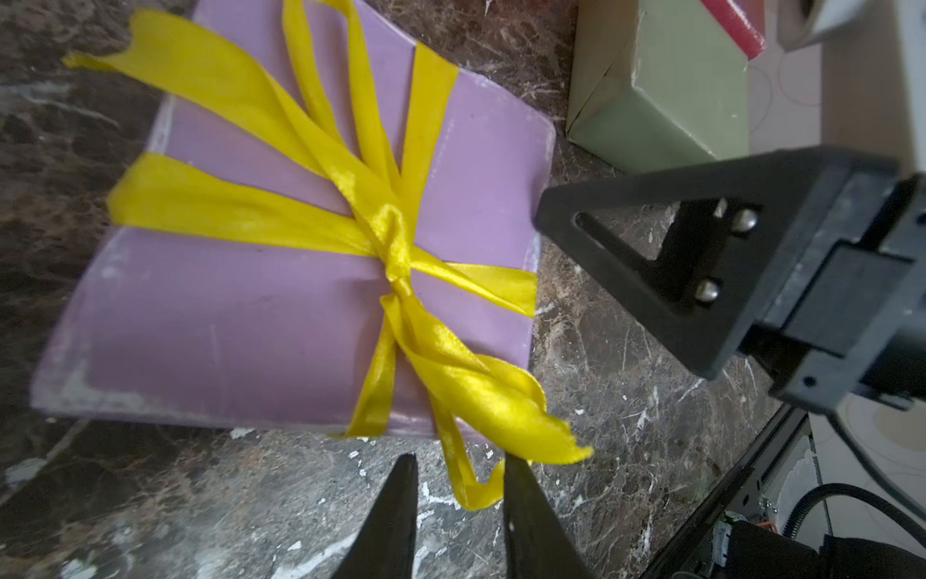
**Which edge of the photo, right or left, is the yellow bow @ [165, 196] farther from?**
Right.

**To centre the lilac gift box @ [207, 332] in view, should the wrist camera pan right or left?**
Left.

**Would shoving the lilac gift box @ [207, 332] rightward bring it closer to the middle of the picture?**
Yes.

